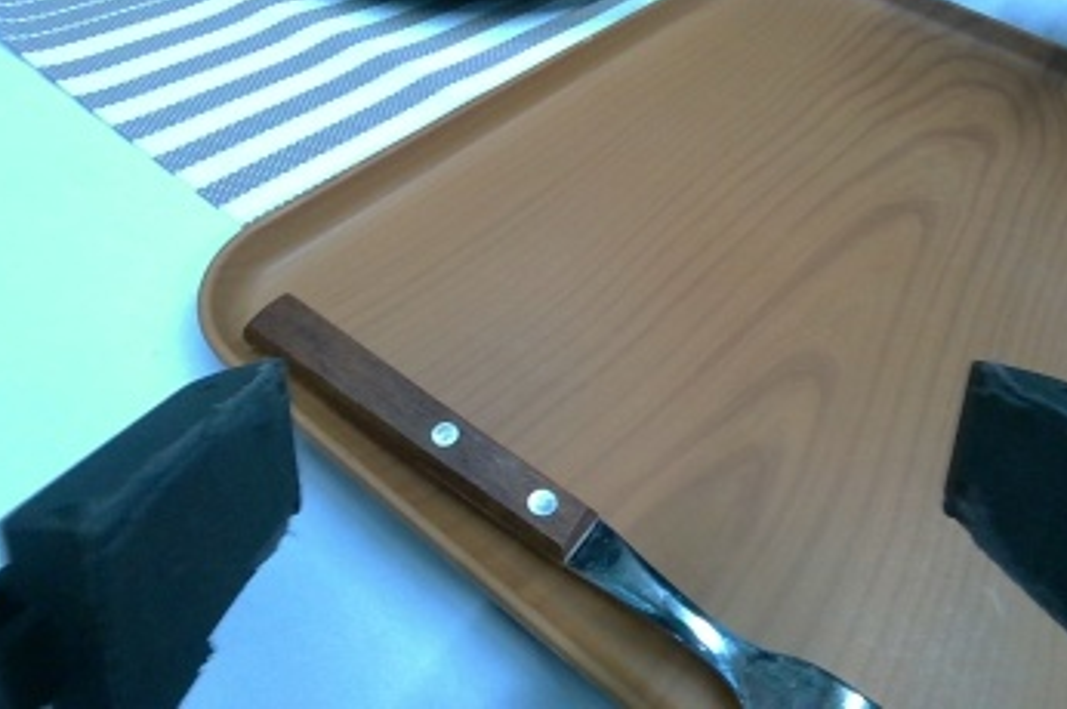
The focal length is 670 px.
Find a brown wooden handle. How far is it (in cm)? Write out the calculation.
Position in the image: (387, 405)
Edges: (402, 449), (436, 402)
Size in the image = √((436 - 402)² + (449 - 402)²) = 58 px
Physical size ≈ 1.3 cm
Distance = focal length · physical size / size in the image = 670 · 1.3 / 58 = 15.0 cm
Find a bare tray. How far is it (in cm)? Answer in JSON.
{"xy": [818, 192], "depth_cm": 24.5}
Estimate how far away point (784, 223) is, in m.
0.232
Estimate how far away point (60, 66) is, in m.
0.241
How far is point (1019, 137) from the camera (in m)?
0.290
